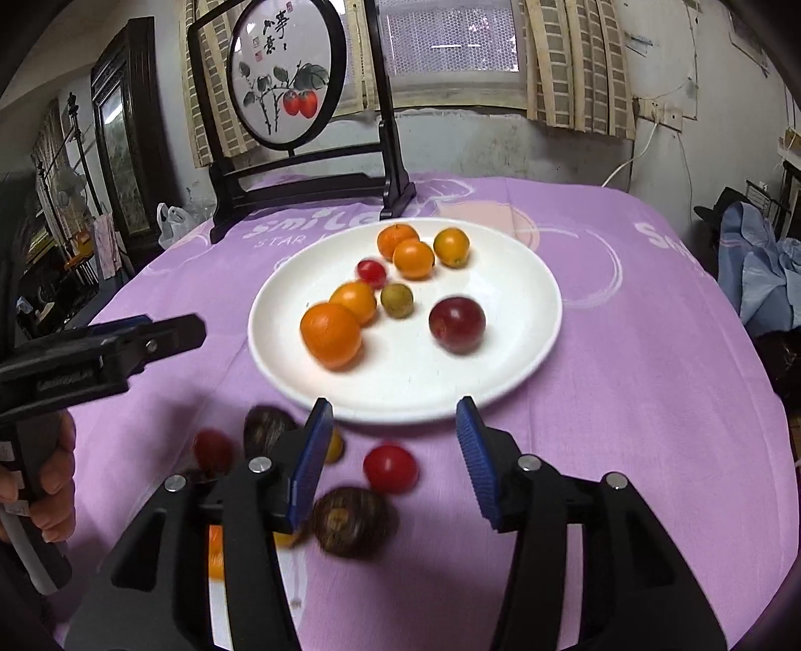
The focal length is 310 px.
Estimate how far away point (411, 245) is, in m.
0.28
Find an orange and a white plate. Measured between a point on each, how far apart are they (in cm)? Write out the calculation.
Orange: at (329, 326), depth ≈ 20.0 cm
White plate: at (404, 380), depth ≈ 20.7 cm
Offset in the image plane ≈ 6.2 cm
Depth offset = 20.7 - 20.0 = 0.7 cm
Straight-line distance = √(offset in the image plane² + depth offset²) = √(6.2² + 0.7²) = 6.2 cm
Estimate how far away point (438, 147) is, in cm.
90.6
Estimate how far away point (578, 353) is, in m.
0.20
